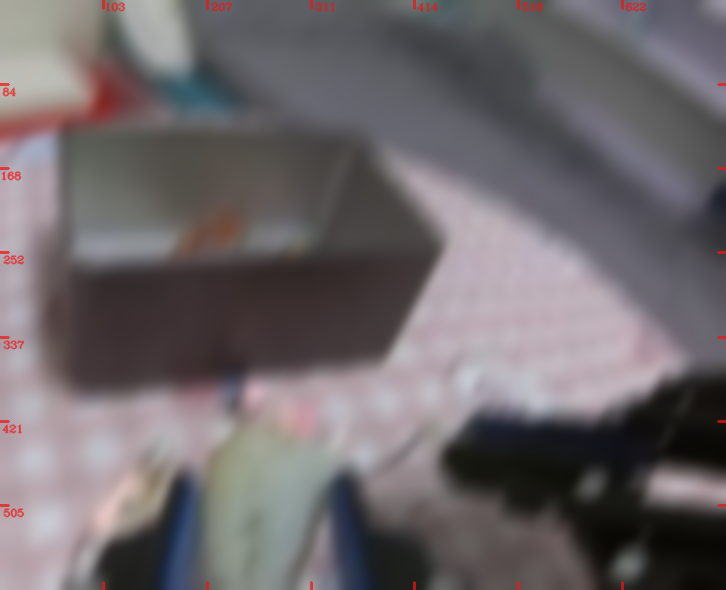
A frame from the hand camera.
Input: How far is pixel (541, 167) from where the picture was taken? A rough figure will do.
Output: Approximately 109 centimeters.
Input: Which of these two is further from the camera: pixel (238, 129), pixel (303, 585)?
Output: Pixel (238, 129).
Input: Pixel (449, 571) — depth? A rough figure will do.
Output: Approximately 19 centimeters.
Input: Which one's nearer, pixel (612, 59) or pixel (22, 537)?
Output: Pixel (22, 537).
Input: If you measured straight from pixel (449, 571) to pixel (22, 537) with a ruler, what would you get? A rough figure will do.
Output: Approximately 15 centimeters.
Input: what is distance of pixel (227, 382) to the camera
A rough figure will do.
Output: Approximately 22 centimeters.
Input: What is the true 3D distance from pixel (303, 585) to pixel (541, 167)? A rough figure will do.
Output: Approximately 106 centimeters.
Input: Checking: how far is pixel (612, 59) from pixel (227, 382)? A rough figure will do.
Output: Approximately 166 centimeters.
